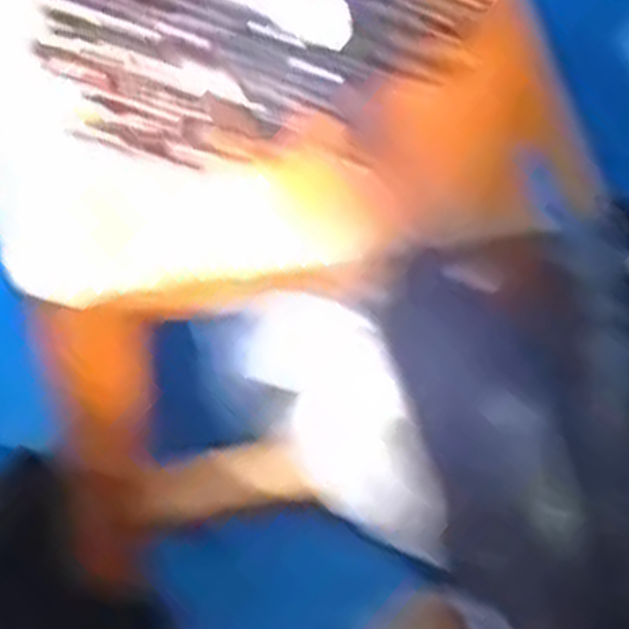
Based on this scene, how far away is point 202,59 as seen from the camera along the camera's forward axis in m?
0.530

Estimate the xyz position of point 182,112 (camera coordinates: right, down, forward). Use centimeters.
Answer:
(-5.4, -8.3, 52.7)

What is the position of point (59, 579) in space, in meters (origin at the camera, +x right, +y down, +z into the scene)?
(-0.156, 0.161, 0.803)

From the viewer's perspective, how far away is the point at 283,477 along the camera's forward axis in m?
0.703

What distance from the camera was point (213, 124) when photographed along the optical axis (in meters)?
0.525

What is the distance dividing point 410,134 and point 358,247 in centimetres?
5.5

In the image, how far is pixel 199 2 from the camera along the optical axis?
54.1 cm

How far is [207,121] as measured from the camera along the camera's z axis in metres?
0.525

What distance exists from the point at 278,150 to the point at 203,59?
51mm

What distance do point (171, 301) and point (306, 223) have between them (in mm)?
62

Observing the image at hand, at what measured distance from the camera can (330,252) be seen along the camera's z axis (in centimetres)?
51.4

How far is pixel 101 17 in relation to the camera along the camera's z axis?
1.757 feet

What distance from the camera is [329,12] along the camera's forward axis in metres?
0.549

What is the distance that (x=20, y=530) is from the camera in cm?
81.1

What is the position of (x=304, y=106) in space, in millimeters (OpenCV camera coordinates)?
(-4, -86, 530)

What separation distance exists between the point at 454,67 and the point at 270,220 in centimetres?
10.6

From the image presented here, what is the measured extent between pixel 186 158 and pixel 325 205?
0.196 ft
